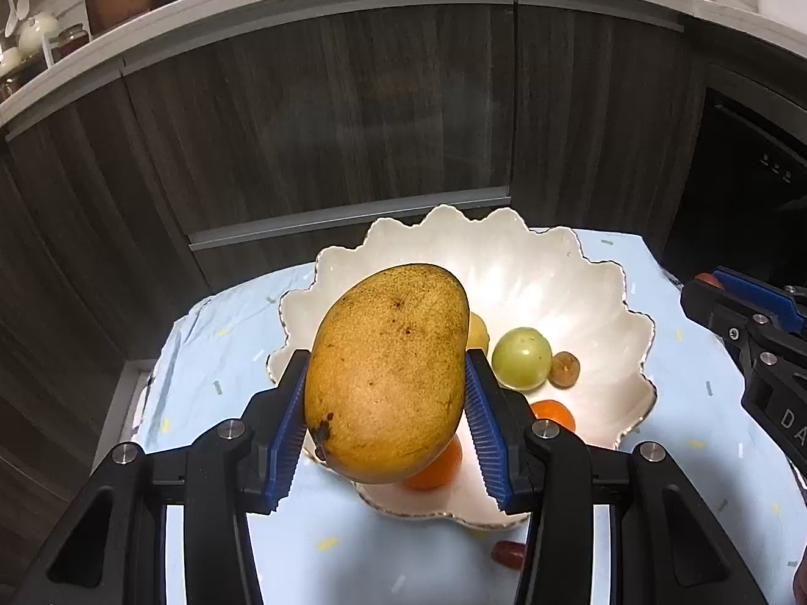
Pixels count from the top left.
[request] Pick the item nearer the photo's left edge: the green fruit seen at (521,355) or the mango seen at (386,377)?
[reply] the mango
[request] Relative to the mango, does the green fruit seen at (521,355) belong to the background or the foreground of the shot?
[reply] the background
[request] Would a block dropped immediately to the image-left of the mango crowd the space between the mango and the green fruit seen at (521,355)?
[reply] no
